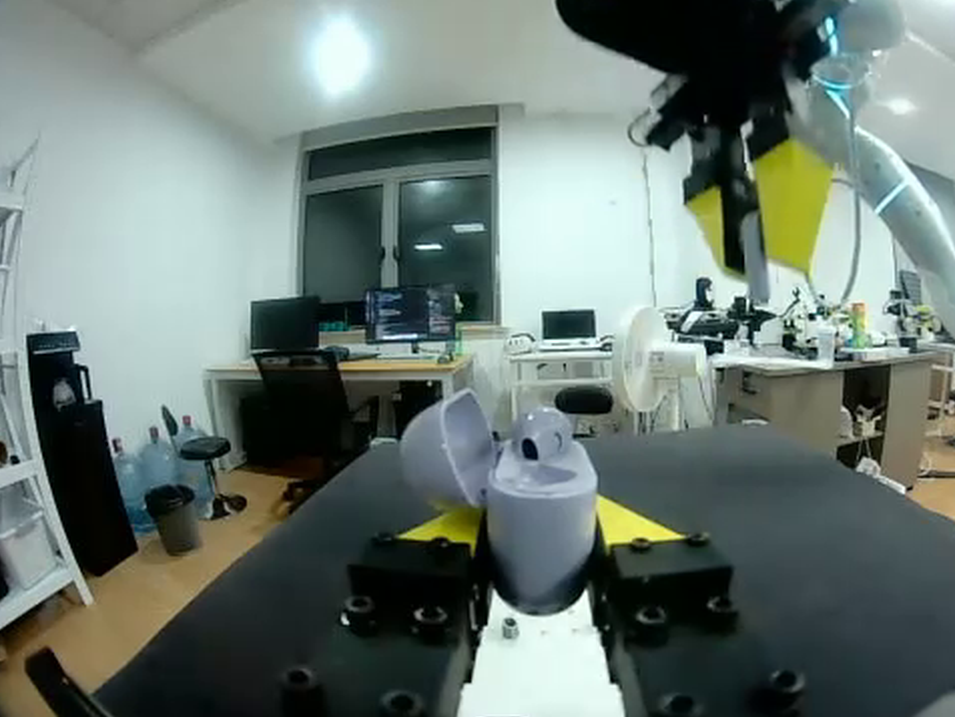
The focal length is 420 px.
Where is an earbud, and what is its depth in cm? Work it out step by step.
Position in the image: (544, 430)
Endpoints: (531, 413), (553, 456)
Apparent size = √((553 − 531)² + (456 − 413)²) = 48 px
True size ≈ 1.2 cm
Distance = focal length × true size / apparent size = 420 × 1.2 / 48 = 10.5 cm
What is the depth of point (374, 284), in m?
2.986
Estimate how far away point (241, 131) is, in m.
2.243
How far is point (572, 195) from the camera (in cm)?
280.3
